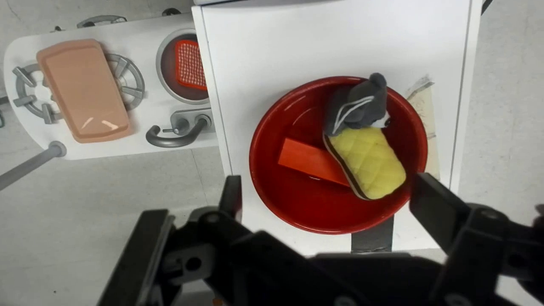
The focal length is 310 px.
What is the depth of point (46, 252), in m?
1.545
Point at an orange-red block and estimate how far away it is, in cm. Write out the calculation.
Pixel: (306, 160)
Opposite edges: (312, 176), (321, 149)
Size in pixels = √((321 − 312)² + (176 − 149)²) = 28 px
True size ≈ 3.0 cm
Distance = focal length × true size / size in pixels = 310 × 3.0 / 28 = 33.2 cm
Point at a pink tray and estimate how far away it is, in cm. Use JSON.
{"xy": [85, 92], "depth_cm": 69.9}
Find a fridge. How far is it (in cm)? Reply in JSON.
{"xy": [263, 46], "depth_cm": 30.1}
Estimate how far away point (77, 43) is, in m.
0.649
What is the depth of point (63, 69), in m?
0.677
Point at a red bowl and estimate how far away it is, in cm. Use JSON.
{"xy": [297, 204], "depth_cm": 33.3}
